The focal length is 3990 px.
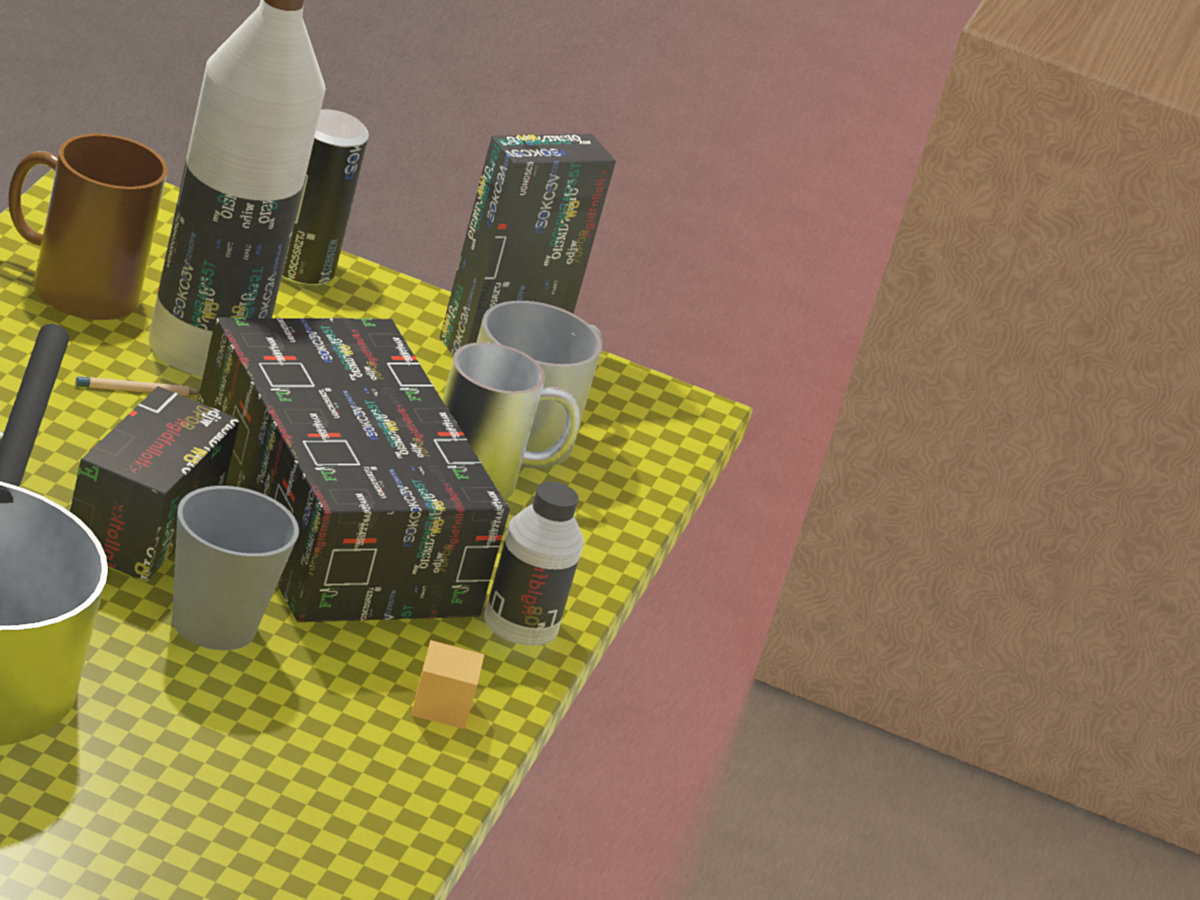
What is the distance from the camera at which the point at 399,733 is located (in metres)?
2.656

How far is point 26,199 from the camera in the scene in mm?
3137

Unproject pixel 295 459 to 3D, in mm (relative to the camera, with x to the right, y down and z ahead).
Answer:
(-209, 7, 2735)

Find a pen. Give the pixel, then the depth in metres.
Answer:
[132, 385], 2.931 metres

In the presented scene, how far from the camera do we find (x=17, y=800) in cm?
249.7

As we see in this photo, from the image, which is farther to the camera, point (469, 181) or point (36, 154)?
point (469, 181)

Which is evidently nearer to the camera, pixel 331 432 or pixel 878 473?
pixel 331 432

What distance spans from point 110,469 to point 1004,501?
1.533 meters

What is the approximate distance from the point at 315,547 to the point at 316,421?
0.386 feet

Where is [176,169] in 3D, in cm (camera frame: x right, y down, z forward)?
(-51.8, -34.3, 487.3)

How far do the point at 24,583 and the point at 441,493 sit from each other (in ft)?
0.969

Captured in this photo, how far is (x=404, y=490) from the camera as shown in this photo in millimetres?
2735

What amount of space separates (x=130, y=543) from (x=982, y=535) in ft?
4.998

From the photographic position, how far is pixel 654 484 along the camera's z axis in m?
3.004

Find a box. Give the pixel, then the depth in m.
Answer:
[356,467], 2.745 m

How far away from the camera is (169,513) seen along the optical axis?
272.1 cm

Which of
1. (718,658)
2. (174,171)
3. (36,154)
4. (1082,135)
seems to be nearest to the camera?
(36,154)

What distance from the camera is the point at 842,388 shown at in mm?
4815

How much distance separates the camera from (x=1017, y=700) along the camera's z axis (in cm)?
414.1
